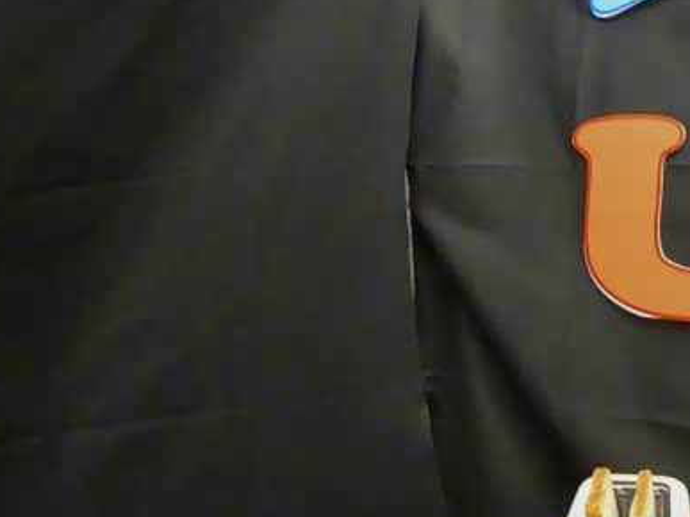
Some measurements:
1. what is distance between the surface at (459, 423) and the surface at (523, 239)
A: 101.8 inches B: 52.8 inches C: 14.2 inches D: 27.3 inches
C
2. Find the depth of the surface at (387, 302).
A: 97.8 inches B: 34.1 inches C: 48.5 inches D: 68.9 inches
B
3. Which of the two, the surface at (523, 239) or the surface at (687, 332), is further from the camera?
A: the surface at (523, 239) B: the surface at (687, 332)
A
